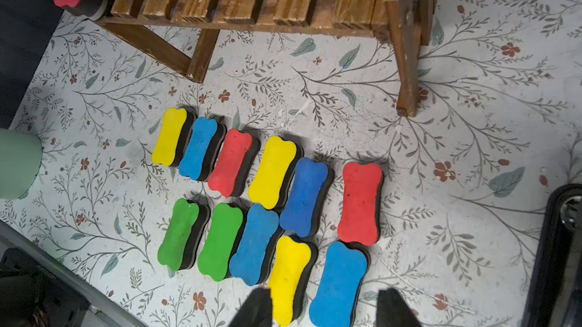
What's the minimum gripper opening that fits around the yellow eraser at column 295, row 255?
3.5 centimetres
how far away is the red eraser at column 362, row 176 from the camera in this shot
27.2 centimetres
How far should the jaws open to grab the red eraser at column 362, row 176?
3.4 centimetres
